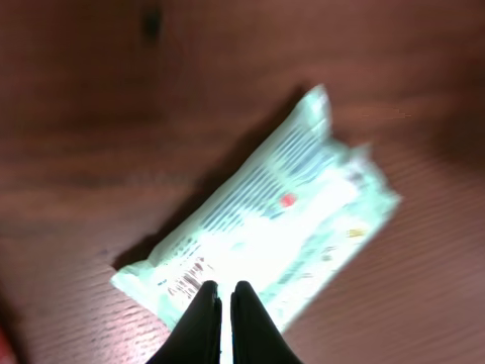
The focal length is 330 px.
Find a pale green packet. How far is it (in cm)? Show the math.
Pixel: (291, 217)
Opposite edges: (220, 188), (317, 292)
Span in the image = sqrt((317 - 220)^2 + (292 - 188)^2) = 142 px
Physical span ≈ 7.3 cm
Distance from the camera = focal length * physical span / span in the image = 330 * 7.3 / 142 = 17.0 cm
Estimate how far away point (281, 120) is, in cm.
17.3
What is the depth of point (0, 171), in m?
0.143
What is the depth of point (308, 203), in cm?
15.7
